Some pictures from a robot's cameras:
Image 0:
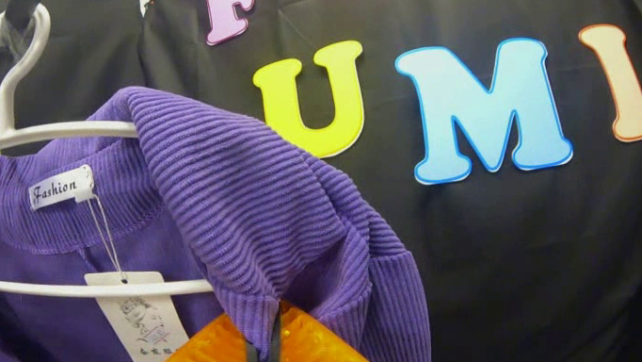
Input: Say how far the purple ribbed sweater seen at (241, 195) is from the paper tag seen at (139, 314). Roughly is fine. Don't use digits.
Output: one hundred eight millimetres
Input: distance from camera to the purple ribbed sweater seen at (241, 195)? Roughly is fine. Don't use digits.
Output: one hundred fourteen millimetres
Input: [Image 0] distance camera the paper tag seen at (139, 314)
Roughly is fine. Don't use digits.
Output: one hundred thirty-three millimetres
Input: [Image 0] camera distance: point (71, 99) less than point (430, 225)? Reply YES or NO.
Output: NO
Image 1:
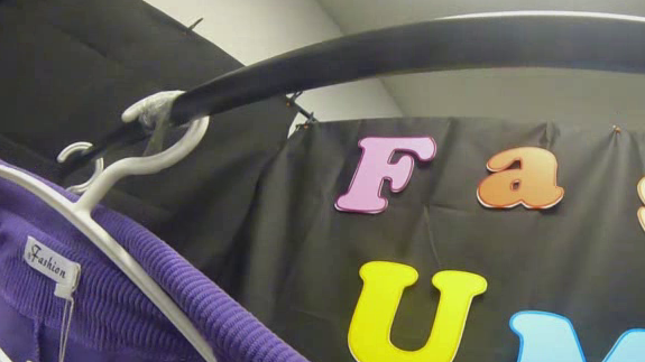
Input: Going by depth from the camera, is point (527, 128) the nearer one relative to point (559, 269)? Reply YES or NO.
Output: NO
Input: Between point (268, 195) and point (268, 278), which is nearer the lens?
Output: point (268, 278)
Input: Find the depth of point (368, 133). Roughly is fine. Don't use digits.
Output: one thousand four hundred forty-five millimetres
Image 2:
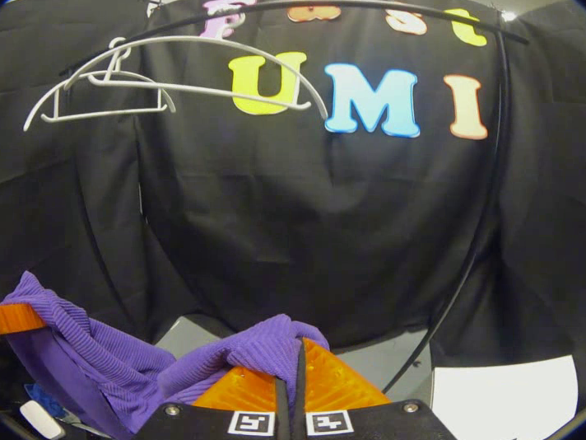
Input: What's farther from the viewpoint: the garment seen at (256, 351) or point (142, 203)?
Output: point (142, 203)
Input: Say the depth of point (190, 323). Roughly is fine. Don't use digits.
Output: one thousand two hundred millimetres
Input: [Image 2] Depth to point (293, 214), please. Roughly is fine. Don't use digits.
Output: nine hundred seventy-seven millimetres
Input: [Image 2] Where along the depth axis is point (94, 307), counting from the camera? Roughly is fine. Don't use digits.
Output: eight hundred thirty-one millimetres
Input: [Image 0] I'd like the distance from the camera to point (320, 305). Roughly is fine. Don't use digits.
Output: one hundred thirty-seven millimetres
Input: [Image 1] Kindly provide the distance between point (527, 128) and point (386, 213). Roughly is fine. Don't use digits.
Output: five hundred ninety-five millimetres
